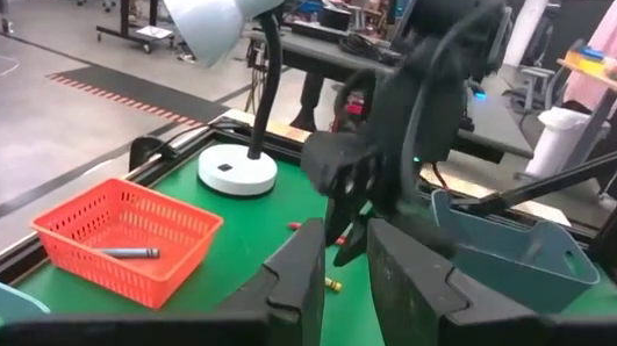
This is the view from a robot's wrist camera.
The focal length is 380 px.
distance, fingertips to the orange basket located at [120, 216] - 43 cm.
